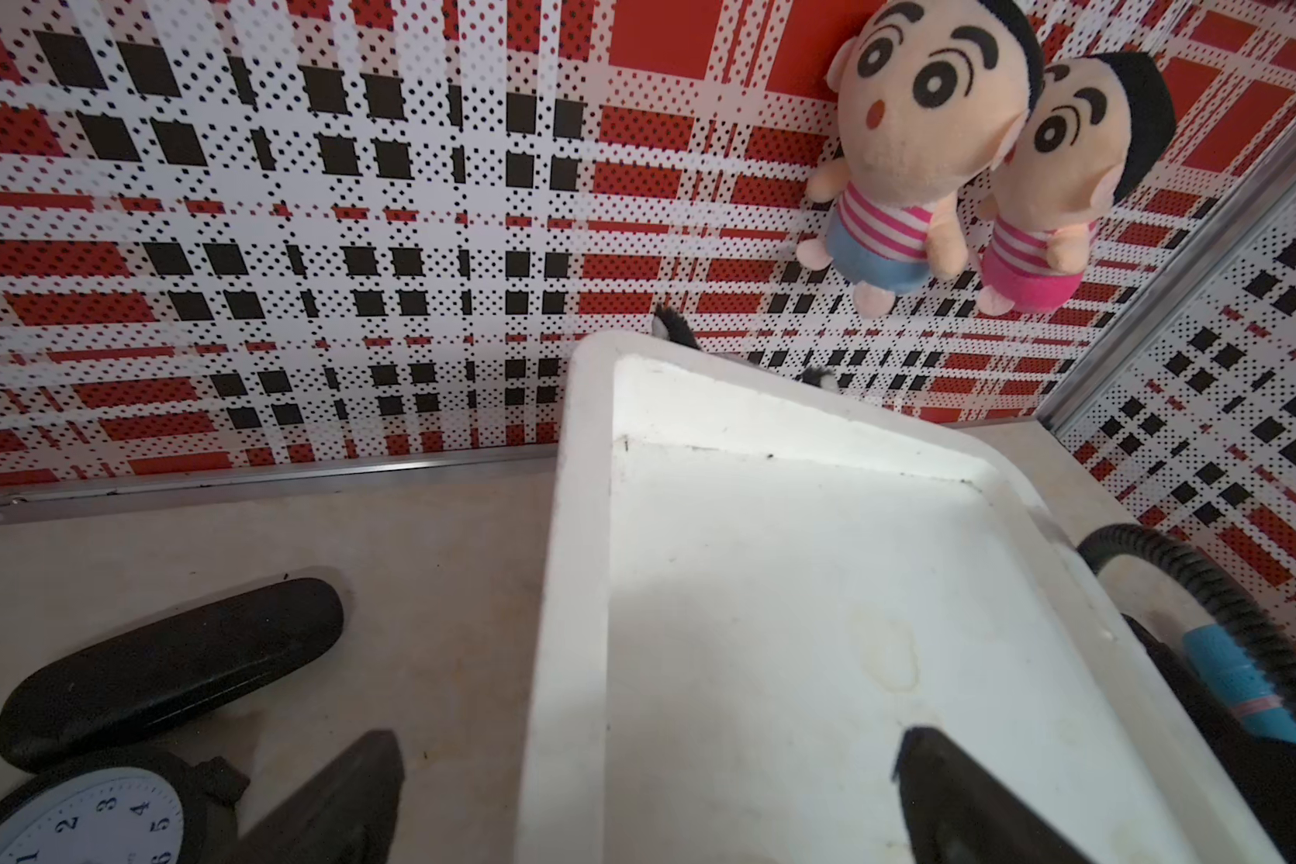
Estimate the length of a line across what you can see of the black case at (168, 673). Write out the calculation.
Real size ≈ 5.8 cm
Opposite edges: (149, 623), (186, 720)
Apparent size = √((186 − 149)² + (720 − 623)²) = 104 px
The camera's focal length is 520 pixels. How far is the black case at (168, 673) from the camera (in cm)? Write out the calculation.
Distance from the camera = focal length × real size / apparent size = 520 × 5.8 / 104 = 29.0 cm
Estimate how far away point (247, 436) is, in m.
0.429
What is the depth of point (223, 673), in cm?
29.4
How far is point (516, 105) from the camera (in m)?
0.323
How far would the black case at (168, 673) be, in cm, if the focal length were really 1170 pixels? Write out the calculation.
Distance from the camera = focal length × real size / apparent size = 1170 × 5.8 / 104 = 65.2 cm
